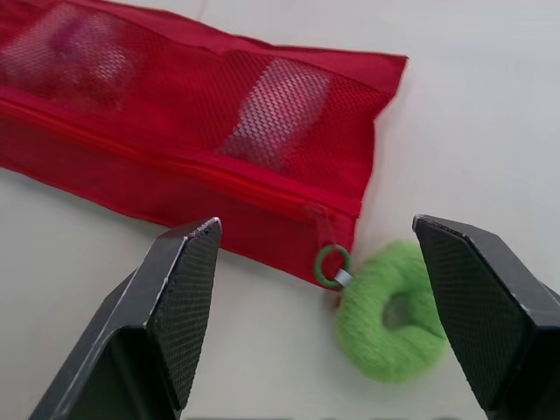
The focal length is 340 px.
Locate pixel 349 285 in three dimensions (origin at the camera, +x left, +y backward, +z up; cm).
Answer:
(-3.8, -18.8, -4.2)

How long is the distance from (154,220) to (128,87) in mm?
110

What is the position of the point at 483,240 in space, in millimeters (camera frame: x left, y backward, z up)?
(-44, -73, -7)

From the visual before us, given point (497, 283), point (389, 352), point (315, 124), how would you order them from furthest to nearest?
point (315, 124) > point (389, 352) > point (497, 283)

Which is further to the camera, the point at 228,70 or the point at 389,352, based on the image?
the point at 228,70

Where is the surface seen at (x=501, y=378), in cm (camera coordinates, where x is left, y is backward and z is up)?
(-4.1, -6.3, -3.2)

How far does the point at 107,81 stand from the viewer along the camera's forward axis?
249 mm

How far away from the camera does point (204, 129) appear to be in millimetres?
222

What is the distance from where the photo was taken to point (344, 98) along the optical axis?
0.801ft

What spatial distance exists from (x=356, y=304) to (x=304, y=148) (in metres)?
0.101

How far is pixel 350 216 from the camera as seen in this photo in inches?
8.12

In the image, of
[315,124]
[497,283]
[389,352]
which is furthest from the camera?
[315,124]

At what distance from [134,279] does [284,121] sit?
17.8cm

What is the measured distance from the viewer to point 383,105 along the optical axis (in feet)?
0.833

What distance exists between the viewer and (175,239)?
0.076 m

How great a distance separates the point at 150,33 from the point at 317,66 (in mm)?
140

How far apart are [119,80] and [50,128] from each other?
5.9 centimetres

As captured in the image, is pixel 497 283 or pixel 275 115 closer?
pixel 497 283

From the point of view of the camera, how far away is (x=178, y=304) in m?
0.067

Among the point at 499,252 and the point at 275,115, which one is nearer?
the point at 499,252

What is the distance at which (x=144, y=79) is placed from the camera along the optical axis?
253 mm

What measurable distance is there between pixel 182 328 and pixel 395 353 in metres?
0.133

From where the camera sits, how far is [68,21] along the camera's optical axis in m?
0.281
